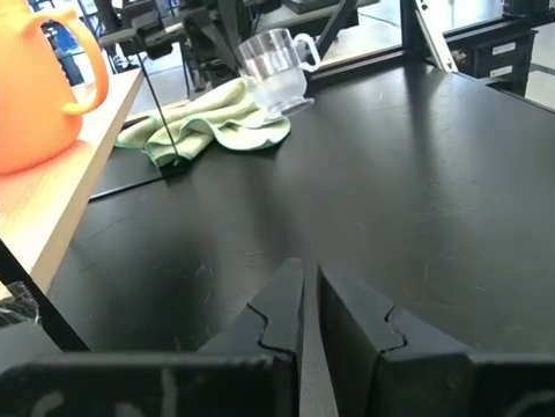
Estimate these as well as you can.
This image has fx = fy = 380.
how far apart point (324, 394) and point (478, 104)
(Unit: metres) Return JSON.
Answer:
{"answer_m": 0.434}
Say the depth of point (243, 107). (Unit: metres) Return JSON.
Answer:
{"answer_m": 0.633}
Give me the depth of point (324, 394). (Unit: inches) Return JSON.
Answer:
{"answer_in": 9.0}
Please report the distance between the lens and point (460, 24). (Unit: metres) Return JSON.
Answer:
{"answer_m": 0.754}
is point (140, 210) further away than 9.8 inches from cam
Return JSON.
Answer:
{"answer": true}
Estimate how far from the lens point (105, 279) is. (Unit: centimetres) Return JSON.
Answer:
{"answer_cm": 37.2}
